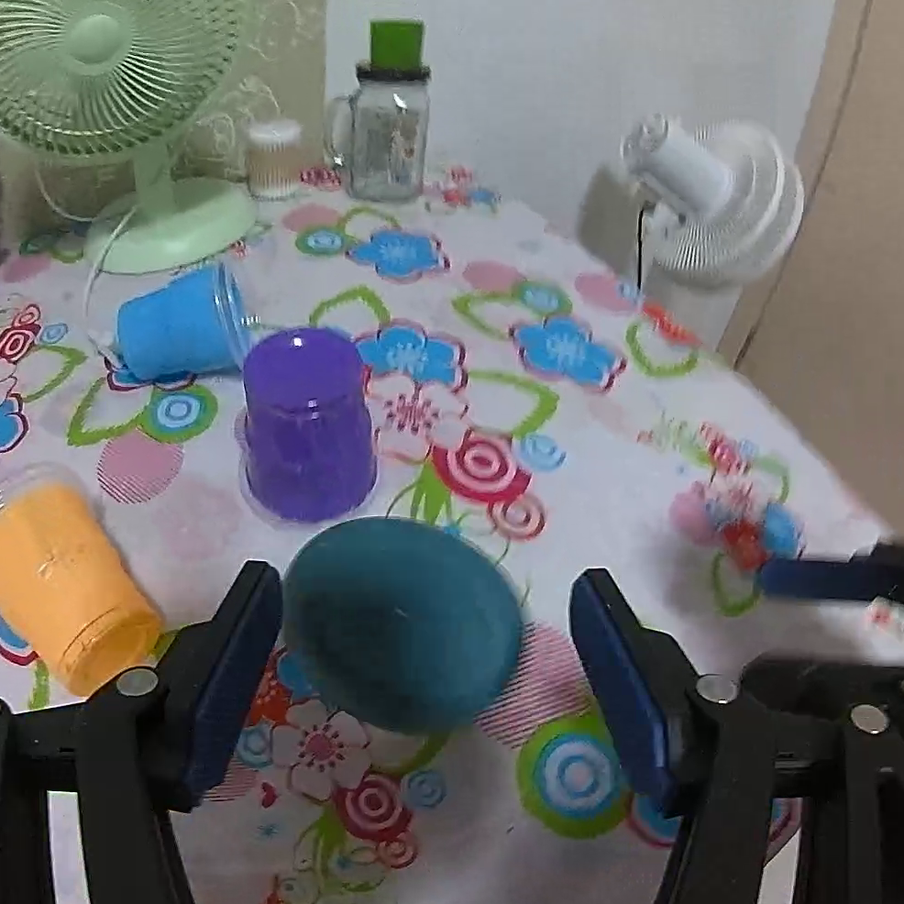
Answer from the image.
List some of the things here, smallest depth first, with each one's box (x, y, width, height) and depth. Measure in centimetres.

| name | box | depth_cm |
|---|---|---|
| purple cup | [243, 327, 134, 196] | 24.5 |
| blue cup | [116, 263, 137, 119] | 30.3 |
| glass mason jar mug | [325, 63, 105, 139] | 49.3 |
| small white container | [246, 118, 59, 82] | 51.1 |
| white fan | [622, 115, 182, 176] | 67.8 |

